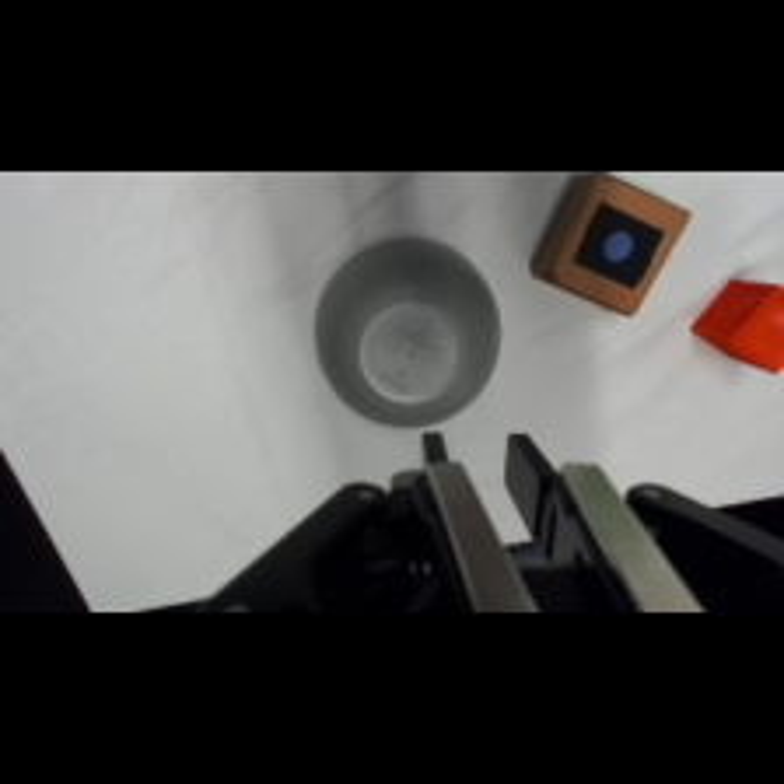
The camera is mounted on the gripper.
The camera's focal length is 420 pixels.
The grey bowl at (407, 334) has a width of 16.1 cm.
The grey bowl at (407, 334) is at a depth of 33.7 cm.
